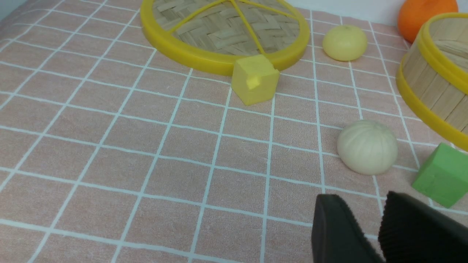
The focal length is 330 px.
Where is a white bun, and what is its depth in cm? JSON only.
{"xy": [367, 147], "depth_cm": 30.4}
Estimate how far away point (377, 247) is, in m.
0.27
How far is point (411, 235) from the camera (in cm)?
10.1
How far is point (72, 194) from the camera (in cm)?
25.2
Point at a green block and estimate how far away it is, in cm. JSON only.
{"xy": [442, 175], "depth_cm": 29.8}
